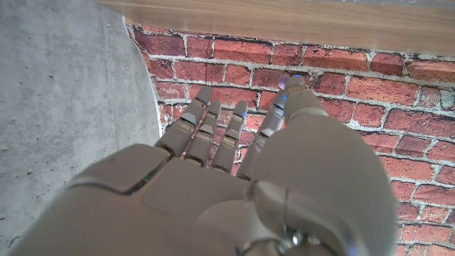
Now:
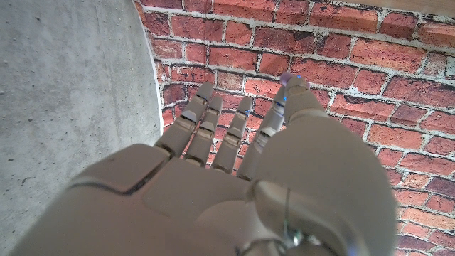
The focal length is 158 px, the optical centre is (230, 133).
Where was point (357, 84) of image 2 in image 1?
[356, 118]
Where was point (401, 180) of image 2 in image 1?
[418, 214]
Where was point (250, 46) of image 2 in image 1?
[249, 86]
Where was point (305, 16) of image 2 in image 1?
[299, 58]
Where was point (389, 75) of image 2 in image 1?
[386, 108]
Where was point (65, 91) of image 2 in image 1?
[68, 140]
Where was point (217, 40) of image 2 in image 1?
[218, 81]
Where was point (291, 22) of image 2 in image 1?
[287, 63]
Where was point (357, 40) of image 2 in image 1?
[351, 78]
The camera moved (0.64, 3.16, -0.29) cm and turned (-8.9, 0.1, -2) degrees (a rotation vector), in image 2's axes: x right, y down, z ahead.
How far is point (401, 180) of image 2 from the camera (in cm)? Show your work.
In image 1: (418, 214)
Lens distortion: small, but non-square pixels can throw off triangulation
Depth by eye ≈ 56.6 cm
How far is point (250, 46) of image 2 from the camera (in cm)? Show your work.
In image 1: (249, 86)
Lens distortion: small, but non-square pixels can throw off triangulation
Depth by eye ≈ 50.6 cm
